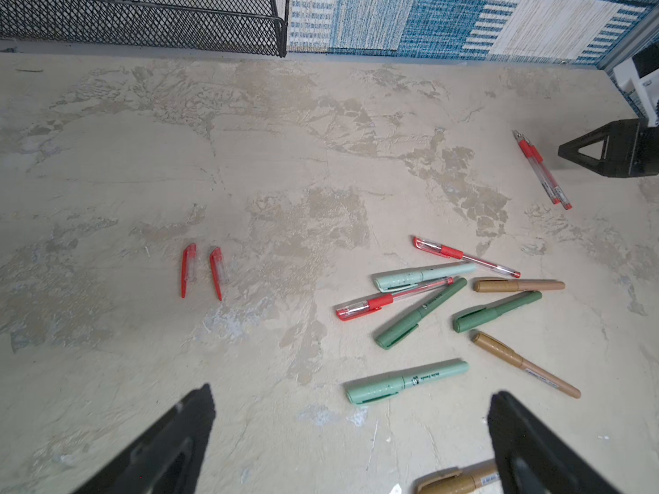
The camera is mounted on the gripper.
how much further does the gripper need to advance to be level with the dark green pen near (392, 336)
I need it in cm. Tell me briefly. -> 17.6 cm forward.
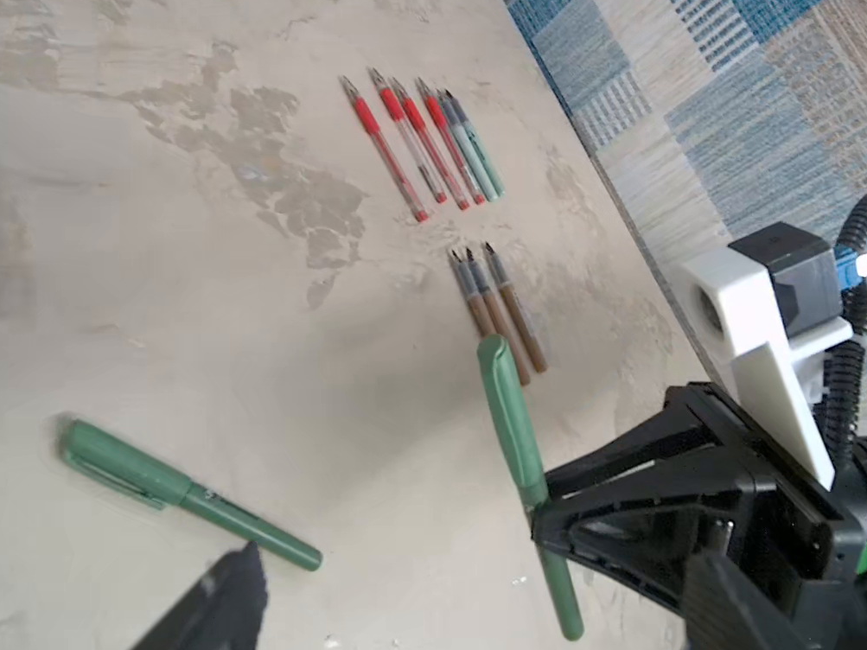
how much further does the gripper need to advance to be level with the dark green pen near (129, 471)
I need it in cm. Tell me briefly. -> 13.6 cm forward.
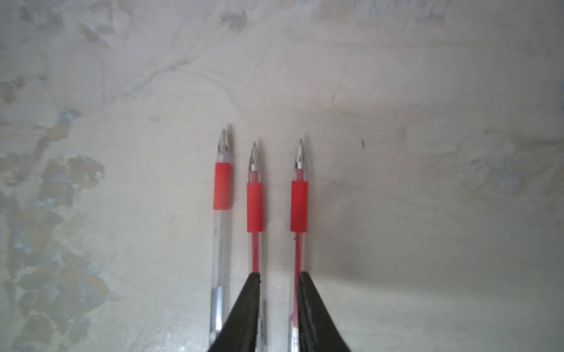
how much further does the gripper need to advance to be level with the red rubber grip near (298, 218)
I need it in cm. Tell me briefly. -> 3.6 cm forward.
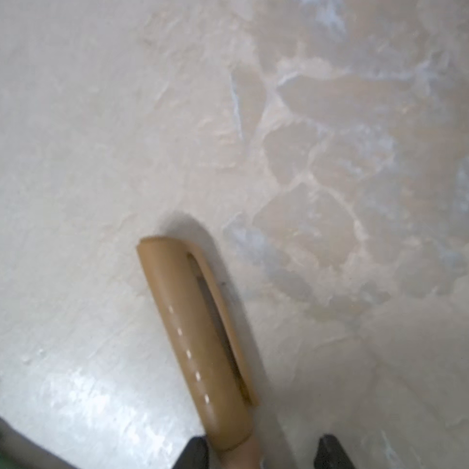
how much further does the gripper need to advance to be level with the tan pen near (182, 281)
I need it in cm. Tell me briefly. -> 1.8 cm forward.
